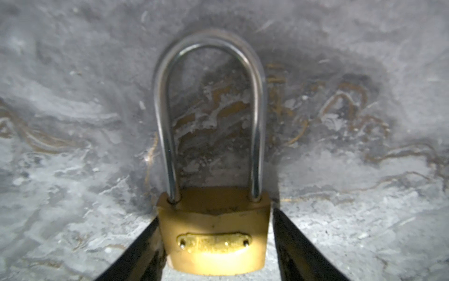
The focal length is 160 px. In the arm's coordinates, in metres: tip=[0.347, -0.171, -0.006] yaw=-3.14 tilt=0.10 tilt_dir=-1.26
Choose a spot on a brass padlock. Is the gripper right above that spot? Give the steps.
Brass padlock: pixel (214, 220)
Going straight down, the gripper lands at: (219, 222)
Error right in the image ≈ -0.002 m
Error up in the image ≈ 0.018 m
Image right, in the arm's axes = (cos(yaw), sin(yaw)) = (cos(-3.14), sin(-3.14)) = (-1.000, -0.002)
Image up, in the arm's axes = (-sin(yaw), cos(yaw)) = (0.002, -1.000)
Move = error right × image right + error up × image up = -0.002 × (-1.000, -0.002) + 0.018 × (0.002, -1.000) = (0.002, -0.018) m
Target = tip + move = (0.347, -0.171) + (0.002, -0.018) = (0.349, -0.189) m
Distance to move = √(0.002² + (-0.018)²) = 0.018 m
Lined up (within 0.02 m)? 0.018 < 0.02, so yes
